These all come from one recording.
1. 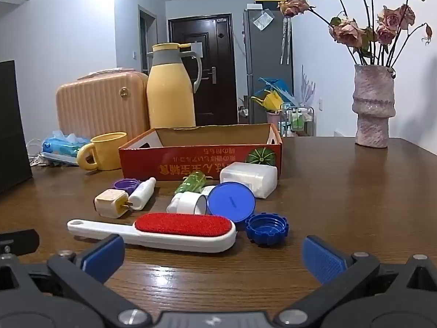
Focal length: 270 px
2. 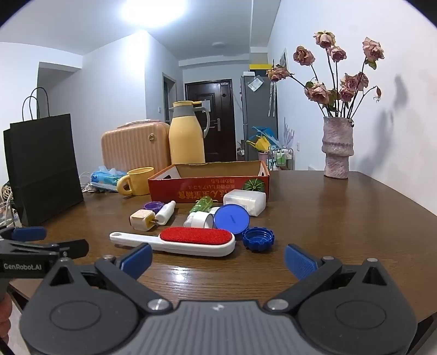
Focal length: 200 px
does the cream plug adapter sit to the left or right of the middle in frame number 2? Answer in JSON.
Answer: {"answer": "left"}
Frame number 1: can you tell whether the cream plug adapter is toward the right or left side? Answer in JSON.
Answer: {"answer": "left"}
